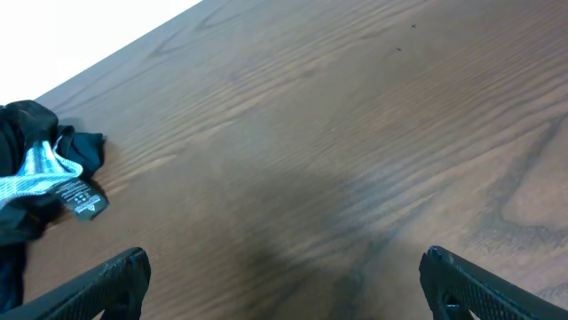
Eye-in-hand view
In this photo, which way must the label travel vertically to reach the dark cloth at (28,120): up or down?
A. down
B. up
B
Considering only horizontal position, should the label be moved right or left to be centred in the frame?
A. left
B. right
B
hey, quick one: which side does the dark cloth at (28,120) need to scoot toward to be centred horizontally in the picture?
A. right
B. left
A
